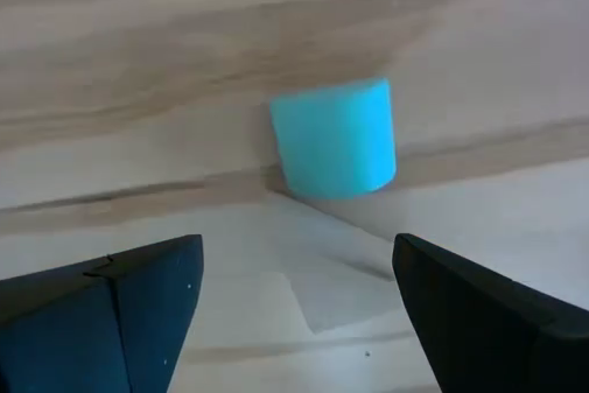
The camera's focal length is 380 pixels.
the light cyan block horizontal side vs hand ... right
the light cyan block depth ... 4 in
